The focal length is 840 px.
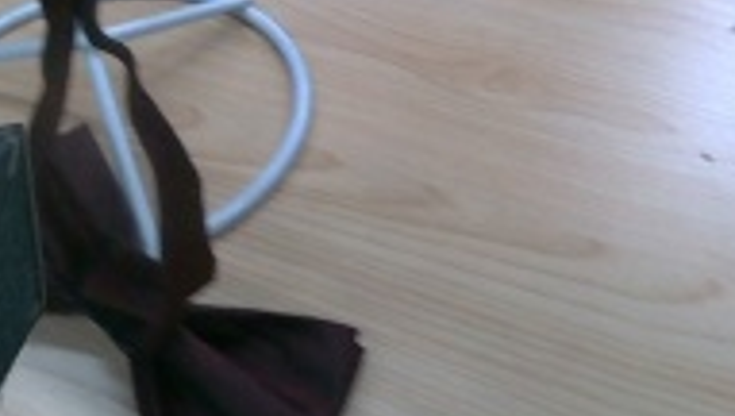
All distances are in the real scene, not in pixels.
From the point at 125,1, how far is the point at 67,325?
141 millimetres

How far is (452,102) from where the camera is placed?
0.285 meters

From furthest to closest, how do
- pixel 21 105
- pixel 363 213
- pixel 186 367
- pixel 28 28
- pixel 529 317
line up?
pixel 28 28, pixel 21 105, pixel 363 213, pixel 529 317, pixel 186 367

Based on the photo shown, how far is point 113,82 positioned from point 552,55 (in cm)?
15.5

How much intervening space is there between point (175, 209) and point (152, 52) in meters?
0.143

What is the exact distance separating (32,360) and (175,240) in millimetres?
75

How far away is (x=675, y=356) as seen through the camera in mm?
226

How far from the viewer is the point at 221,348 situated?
21.7 centimetres

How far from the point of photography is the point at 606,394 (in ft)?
0.721

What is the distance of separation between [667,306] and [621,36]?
0.378ft

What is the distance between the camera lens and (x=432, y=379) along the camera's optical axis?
0.222 m

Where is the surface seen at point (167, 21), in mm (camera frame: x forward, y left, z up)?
(274, 67, 63)

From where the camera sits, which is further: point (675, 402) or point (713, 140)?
point (713, 140)

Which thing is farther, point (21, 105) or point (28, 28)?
point (28, 28)

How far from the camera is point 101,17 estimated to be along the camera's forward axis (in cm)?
30.6

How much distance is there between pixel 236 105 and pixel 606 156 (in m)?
0.123

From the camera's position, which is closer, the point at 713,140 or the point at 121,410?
the point at 121,410

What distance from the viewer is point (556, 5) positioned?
0.318 meters

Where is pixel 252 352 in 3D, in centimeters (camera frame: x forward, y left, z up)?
(21.7, 2.9, -3.6)

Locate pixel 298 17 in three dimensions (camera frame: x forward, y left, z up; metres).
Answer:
(0.312, 0.026, 0.073)

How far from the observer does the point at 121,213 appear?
246mm

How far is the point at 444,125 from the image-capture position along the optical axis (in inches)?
10.94

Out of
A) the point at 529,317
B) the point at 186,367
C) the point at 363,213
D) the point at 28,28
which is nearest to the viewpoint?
the point at 186,367
